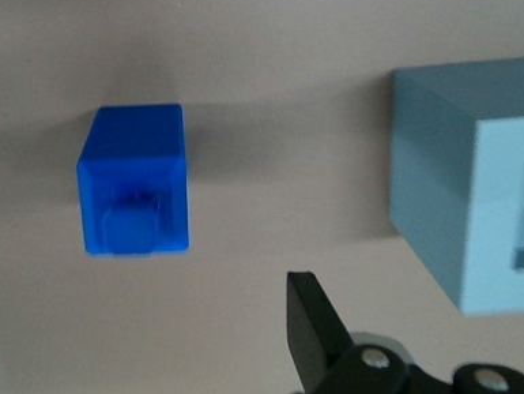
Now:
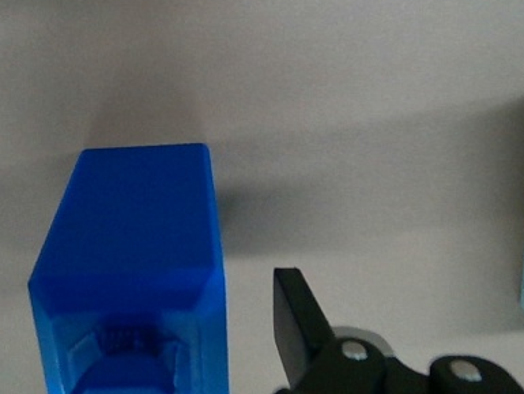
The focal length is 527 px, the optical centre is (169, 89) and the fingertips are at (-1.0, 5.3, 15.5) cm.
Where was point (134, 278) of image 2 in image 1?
[137, 160]
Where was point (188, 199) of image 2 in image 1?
[167, 129]
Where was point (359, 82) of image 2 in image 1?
[277, 64]
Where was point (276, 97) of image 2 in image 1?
[225, 74]
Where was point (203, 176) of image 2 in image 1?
[177, 119]
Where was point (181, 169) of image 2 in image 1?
[163, 116]
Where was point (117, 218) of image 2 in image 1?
[125, 137]
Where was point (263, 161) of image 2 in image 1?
[216, 116]
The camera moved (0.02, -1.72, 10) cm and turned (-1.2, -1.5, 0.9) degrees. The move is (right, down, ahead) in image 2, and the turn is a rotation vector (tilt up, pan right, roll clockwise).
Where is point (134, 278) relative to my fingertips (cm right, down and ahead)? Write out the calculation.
Match in image 1: (137, 160)
Lens distortion: small
With the camera's turn undone = (137, 160) rotated by (1.2, 1.5, -0.9) degrees = (152, 149)
Parallax in y = 149 - 278 = -129 px
Pixels from centre = 149 - 89 = 60 px
Depth = (focal length * move down - pixels from centre * move ahead) / parallax = (527 * (-1.72) - 60 * 10) / (-129) = (-906.44 - 600) / (-129) = -1506.44 / (-129) = 11.7 cm
Right of the camera = (x - centre x) * depth / focal length = (134 - 169) * 11.7 / 527 = -0.8 cm
Down from the camera = (y - centre y) * depth / focal length = (278 - 89) * 11.7 / 527 = 4.2 cm
From the fingertips = (right, down, depth) - fingertips = (-0.8, 4.2, 11.7) - (-1.0, 5.3, 15.5) = (0.2, -1.1, -3.8) cm
Between the fingers? maybe
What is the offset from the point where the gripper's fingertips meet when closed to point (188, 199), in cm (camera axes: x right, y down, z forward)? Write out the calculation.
Match in image 1: (167, 129)
Lens distortion: small
With the camera's turn undone = (167, 129) rotated by (1.2, 1.5, -0.9) degrees = (181, 118)
Parallax in y = 118 - 199 = -81 px
Pixels from centre = 118 - 89 = 29 px
Depth = (focal length * move down - pixels from centre * move ahead) / parallax = (527 * (-1.72) - 29 * 10) / (-81) = (-906.44 - 290) / (-81) = -1196.44 / (-81) = 14.8 cm
Right of the camera = (x - centre x) * depth / focal length = (188 - 169) * 14.8 / 527 = 0.5 cm
Down from the camera = (y - centre y) * depth / focal length = (199 - 89) * 14.8 / 527 = 3.1 cm
From the fingertips = (right, down, depth) - fingertips = (0.5, 3.1, 14.8) - (-1.0, 5.3, 15.5) = (1.5, -2.2, -0.7) cm
Between the fingers? no
